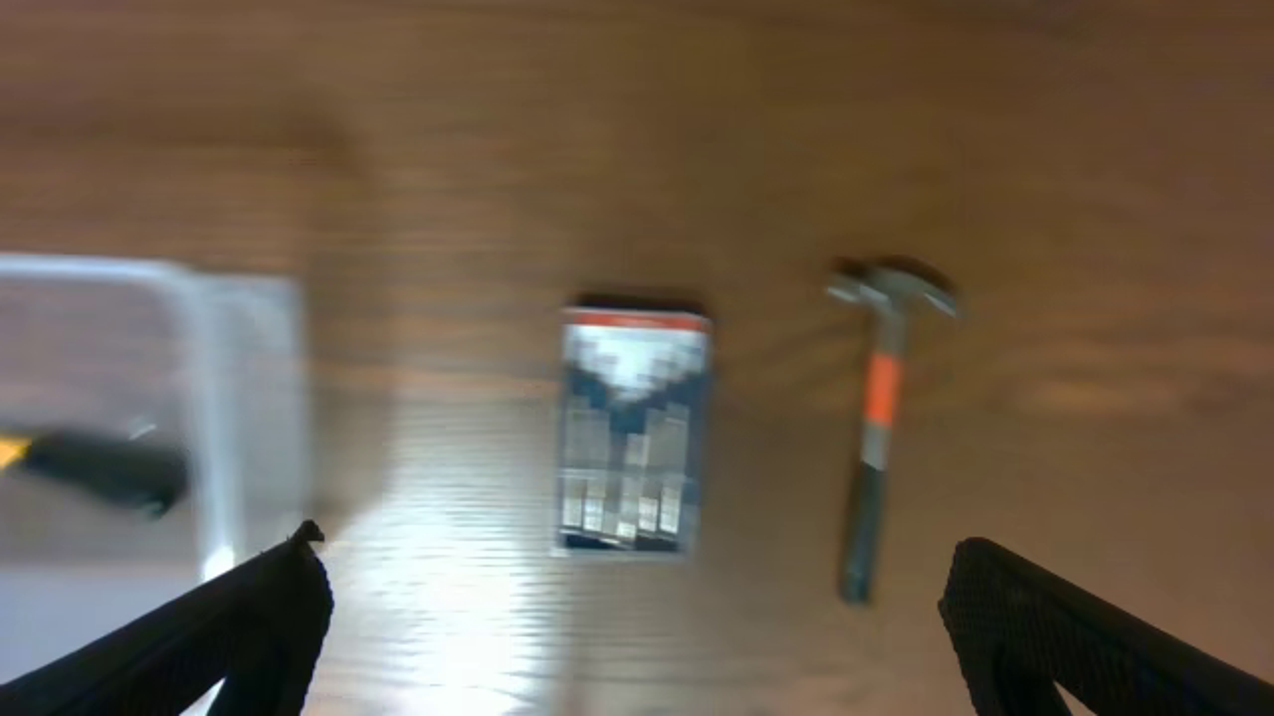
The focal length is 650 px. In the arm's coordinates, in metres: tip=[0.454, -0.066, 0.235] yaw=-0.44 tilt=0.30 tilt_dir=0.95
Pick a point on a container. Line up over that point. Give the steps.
Container: pixel (152, 355)
Spot straight below the gripper: (607, 361)
Error right in the image ≈ -0.233 m
Error up in the image ≈ 0.002 m
Image right, in the arm's axes = (cos(yaw), sin(yaw)) = (cos(-0.44), sin(-0.44)) = (0.905, -0.426)
Image up, in the arm's axes = (-sin(yaw), cos(yaw)) = (0.426, 0.905)
Move = error right · image right + error up · image up = -0.233 · (0.905, -0.426) + 0.002 · (0.426, 0.905) = (-0.210, 0.101) m
Goal = tip + move = (0.454, -0.066) + (-0.210, 0.101) = (0.244, 0.035) m
Length of the move = √((-0.210)² + 0.101²) = 0.233 m
Lined up before moving (within 0.02 m)? 0.233 ≥ 0.02, so no
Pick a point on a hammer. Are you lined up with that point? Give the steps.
Hammer: pixel (878, 285)
Spot straight below the gripper: (607, 361)
Error right in the image ≈ 0.138 m
Error up in the image ≈ 0.040 m
Image right, in the arm's axes = (cos(yaw), sin(yaw)) = (cos(-0.44), sin(-0.44)) = (0.905, -0.426)
Image up, in the arm's axes = (-sin(yaw), cos(yaw)) = (0.426, 0.905)
Move = error right · image right + error up · image up = 0.138 · (0.905, -0.426) + 0.040 · (0.426, 0.905) = (0.142, -0.023) m
Goal = tip + move = (0.454, -0.066) + (0.142, -0.023) = (0.596, -0.089) m
Length of the move = √(0.142² + (-0.023)²) = 0.144 m
Lined up (within 0.02 m)? 0.144 ≥ 0.02, so no
